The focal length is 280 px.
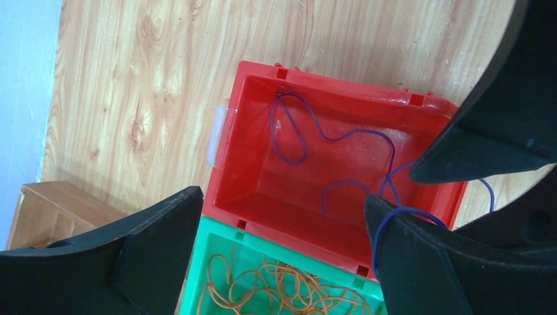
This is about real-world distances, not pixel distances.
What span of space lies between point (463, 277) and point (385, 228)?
0.050 metres

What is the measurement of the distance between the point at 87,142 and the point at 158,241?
1.083 feet

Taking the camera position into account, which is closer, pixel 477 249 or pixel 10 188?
pixel 477 249

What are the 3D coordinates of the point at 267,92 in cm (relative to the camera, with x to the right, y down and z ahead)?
(-1.4, -5.7, 23.7)

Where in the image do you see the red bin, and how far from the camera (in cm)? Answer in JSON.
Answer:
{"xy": [348, 87], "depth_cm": 18.4}

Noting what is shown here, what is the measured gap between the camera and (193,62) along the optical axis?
30.4cm

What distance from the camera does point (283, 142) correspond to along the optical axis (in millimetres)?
276

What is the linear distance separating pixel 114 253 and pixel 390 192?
0.732ft

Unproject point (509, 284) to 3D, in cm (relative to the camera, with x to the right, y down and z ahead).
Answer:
(4.3, 2.3, 5.3)

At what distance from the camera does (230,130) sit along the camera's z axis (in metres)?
0.209

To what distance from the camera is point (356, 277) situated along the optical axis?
184 millimetres

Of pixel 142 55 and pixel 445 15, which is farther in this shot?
pixel 142 55

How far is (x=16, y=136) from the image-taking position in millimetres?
344

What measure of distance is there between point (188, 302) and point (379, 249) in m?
0.173

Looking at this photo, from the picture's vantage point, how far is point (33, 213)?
0.339 meters

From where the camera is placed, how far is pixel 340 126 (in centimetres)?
25.9

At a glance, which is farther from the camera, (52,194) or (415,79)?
(52,194)

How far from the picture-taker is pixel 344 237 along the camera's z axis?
8.70 inches
